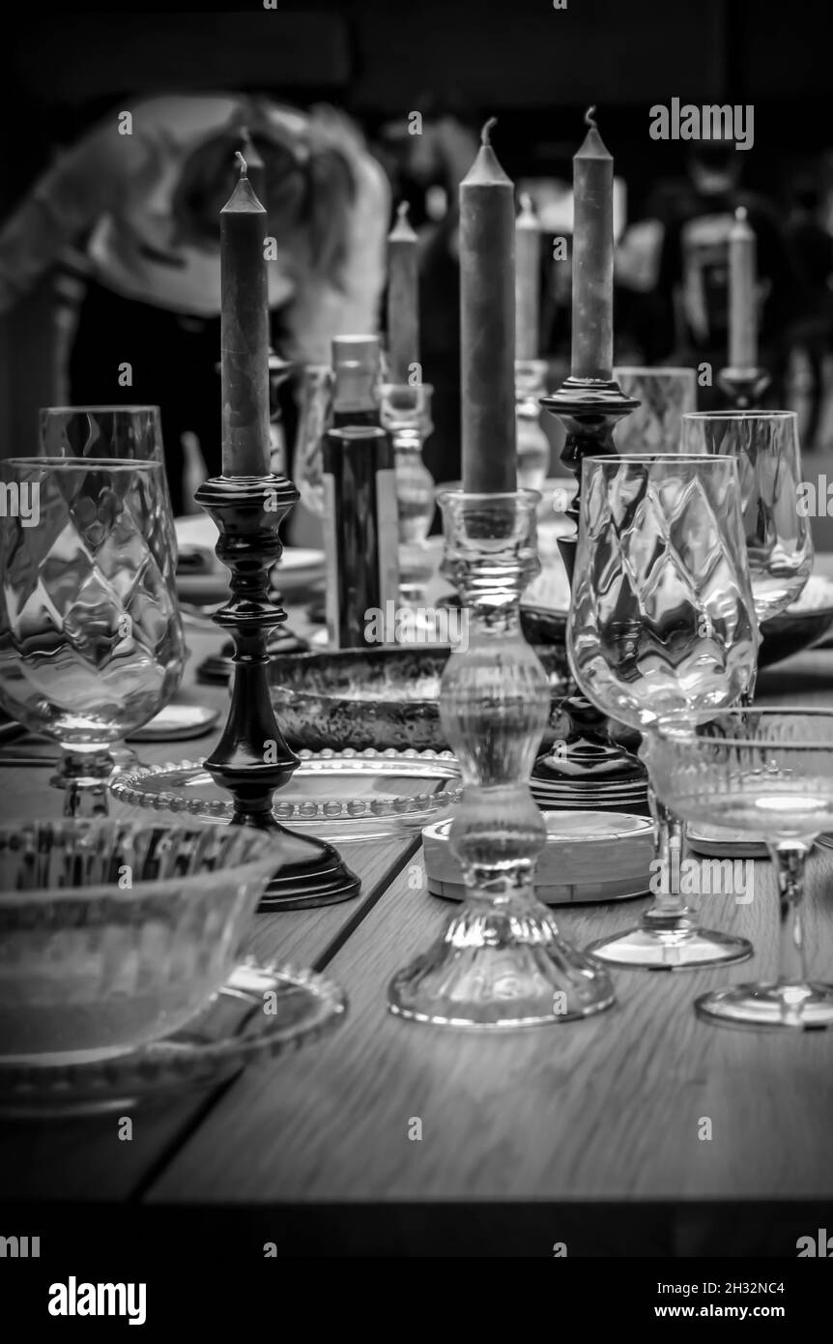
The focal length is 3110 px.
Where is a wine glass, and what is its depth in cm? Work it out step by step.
Location: (664, 640)
Opposite edges: (660, 458), (668, 967)
Size in pixels = sqrt((668 - 660)^2 + (967 - 458)^2) = 509 px
True size ≈ 21.2 cm
Distance = focal length * true size / size in pixels = 3110 * 21.2 / 509 = 129.5 cm
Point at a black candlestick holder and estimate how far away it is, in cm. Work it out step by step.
Location: (251, 696)
Opposite edges: (236, 479), (292, 906)
Size in pixels = sqrt((292 - 236)^2 + (906 - 479)^2) = 431 px
True size ≈ 18.9 cm
Distance = focal length * true size / size in pixels = 3110 * 18.9 / 431 = 136.4 cm
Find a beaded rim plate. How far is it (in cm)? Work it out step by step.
Location: (312, 793)
Opposite edges: (110, 791), (460, 791)
Size in pixels = 460 - 110 = 350 px
True size ≈ 17.1 cm
Distance = focal length * true size / size in pixels = 3110 * 17.1 / 350 = 151.9 cm
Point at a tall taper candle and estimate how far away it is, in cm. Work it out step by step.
Location: (486, 324)
Opposite edges: (486, 123), (489, 491)
Size in pixels = sqrt((489 - 486)^2 + (491 - 123)^2) = 368 px
True size ≈ 14.3 cm
Distance = focal length * true size / size in pixels = 3110 * 14.3 / 368 = 120.9 cm
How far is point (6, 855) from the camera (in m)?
1.196
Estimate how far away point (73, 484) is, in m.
1.380
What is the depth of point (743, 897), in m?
1.395
